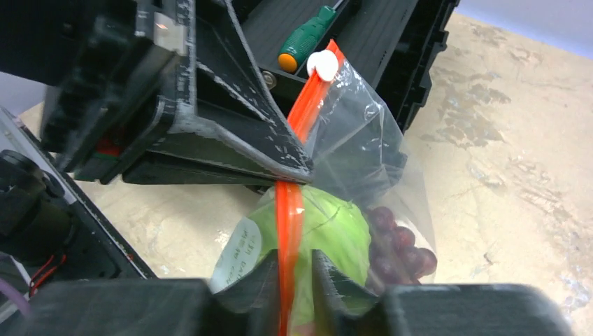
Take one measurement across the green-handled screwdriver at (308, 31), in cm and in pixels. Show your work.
True size ≈ 1.9 cm
Edge pixels: (301, 25), (319, 39)
Size in the image = sqrt((319 - 301)^2 + (39 - 25)^2) = 23 px
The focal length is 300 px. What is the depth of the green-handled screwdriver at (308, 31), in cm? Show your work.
Distance = focal length * true size / size in the image = 300 * 1.9 / 23 = 24.8 cm
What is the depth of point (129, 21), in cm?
6.9
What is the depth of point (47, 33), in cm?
7.9
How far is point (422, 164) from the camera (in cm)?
41.0
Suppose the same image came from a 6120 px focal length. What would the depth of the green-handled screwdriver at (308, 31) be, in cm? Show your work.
Distance = focal length * true size / size in the image = 6120 * 1.9 / 23 = 505.6 cm
